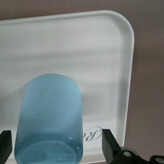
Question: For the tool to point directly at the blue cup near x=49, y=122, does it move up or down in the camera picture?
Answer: Up

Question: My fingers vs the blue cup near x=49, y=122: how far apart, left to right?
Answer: 0.4 cm to the left

